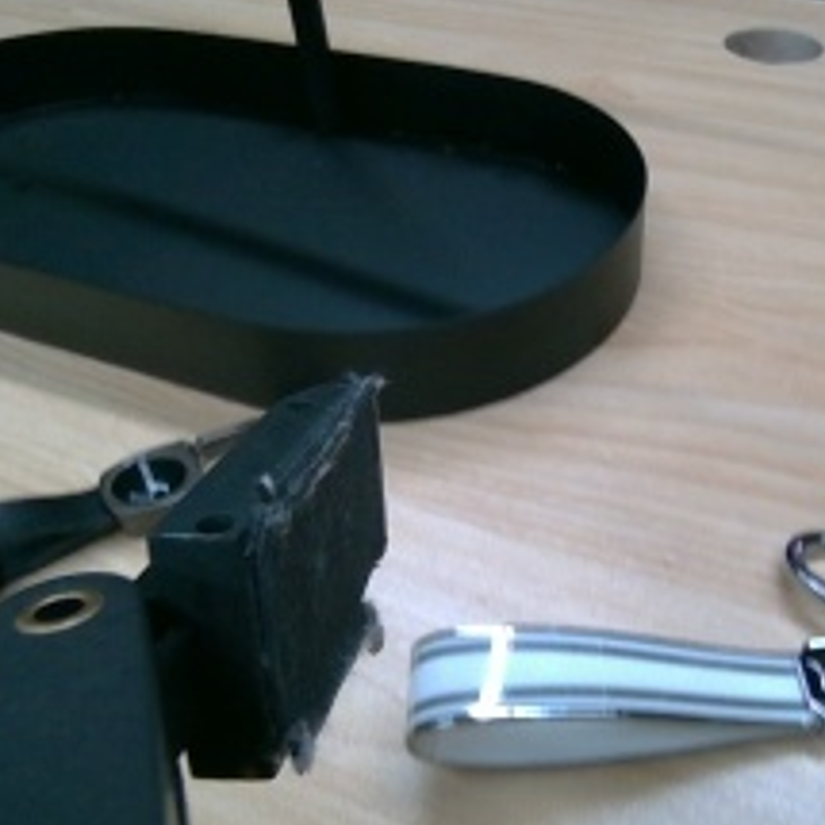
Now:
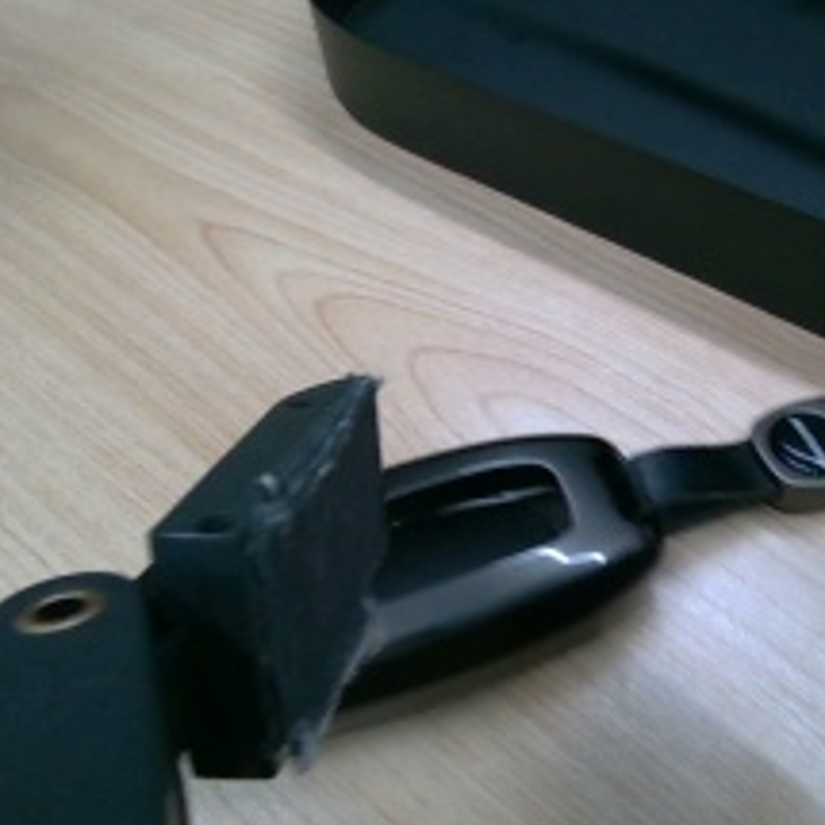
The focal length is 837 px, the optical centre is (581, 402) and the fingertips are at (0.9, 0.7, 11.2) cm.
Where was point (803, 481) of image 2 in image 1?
[134, 510]
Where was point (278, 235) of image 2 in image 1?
out of view
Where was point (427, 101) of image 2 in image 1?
out of view
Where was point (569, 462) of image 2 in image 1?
out of view
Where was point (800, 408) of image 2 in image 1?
[153, 455]
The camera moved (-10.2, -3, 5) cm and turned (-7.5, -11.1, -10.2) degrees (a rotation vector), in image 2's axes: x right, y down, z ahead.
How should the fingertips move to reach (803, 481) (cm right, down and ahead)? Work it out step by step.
Match in image 1: (134, 510)
Lens distortion: small
Corrected for the turn = (134, 510) rotated by (7.5, 11.1, 10.2) degrees = (324, 335)
Parallax in x = 324 - 803 = -479 px
Pixels from centre = 324 - 581 = -257 px
Depth = (focal length * move right - pixels from centre * move ahead) / parallax = (837 * (-10.2) - (-257) * 5) / (-479) = (-8537.4 - (-1285)) / (-479) = -7252.4 / (-479) = 15.1 cm
Right of the camera = (x - centre x) * depth / focal length = (803 - 581) * 15.1 / 837 = 4.0 cm
Down from the camera = (y - centre y) * depth / focal length = (481 - 402) * 15.1 / 837 = 1.4 cm
Offset = (right, down, depth) - fingertips = (4.0, 1.4, 15.1) - (0.9, 0.7, 11.2) = (3.1, 0.7, 3.9) cm
Between the fingers? no
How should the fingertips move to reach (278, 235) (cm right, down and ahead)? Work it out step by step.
Match in image 1: out of view, so can't triangulate
Depth by eye ~ 21.0 cm
Right of the camera = (x - centre x) * depth / focal length = (278 - 581) * 21.0 / 837 = -7.6 cm
Down from the camera = (y - centre y) * depth / focal length = (235 - 402) * 21.0 / 837 = -4.2 cm
Offset = (right, down, depth) - fingertips = (-7.6, -4.2, 21.0) - (0.9, 0.7, 11.2) = (-8.5, -4.9, 9.8) cm
Between the fingers? no
